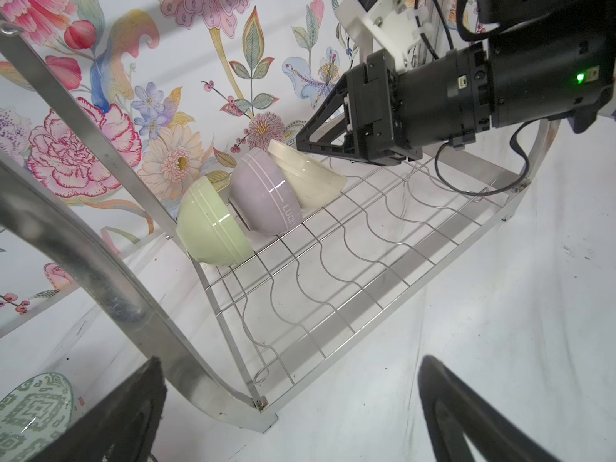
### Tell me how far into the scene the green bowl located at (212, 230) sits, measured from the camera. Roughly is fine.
About 283 mm from the camera.

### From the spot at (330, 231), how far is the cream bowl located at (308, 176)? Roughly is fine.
My estimate is 102 mm.

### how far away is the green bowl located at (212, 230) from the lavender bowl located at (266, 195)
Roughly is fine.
I'd say 71 mm.

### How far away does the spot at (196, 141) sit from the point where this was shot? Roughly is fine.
471 mm.

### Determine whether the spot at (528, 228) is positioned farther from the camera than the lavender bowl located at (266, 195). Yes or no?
yes

